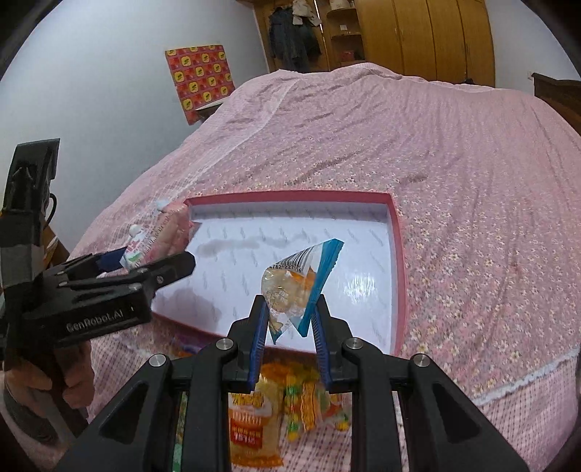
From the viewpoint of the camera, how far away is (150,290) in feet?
0.352

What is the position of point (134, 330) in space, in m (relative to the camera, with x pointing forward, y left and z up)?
(0.212, 0.196, -0.108)

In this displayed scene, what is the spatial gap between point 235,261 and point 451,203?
30.0cm

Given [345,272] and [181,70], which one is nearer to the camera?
[345,272]

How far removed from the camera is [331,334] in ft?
0.274

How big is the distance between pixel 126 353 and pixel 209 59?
2.477 m

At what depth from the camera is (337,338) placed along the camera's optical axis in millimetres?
81

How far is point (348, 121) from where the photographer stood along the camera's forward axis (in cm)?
56.4

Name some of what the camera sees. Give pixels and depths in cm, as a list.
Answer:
- small blue-edged packet (297, 287): 11.0 cm

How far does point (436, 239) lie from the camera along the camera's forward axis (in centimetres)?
21.4

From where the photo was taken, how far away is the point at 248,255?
0.252 meters

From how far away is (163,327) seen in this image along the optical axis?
0.209 metres

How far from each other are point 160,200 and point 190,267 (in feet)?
1.085

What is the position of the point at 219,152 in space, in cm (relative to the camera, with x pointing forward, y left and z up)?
(53.5, 19.2, 23.9)

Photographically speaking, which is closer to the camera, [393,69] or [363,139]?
[363,139]

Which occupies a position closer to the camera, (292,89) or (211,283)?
(211,283)

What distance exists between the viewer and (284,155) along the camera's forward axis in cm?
45.4

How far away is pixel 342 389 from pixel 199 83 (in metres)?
2.316
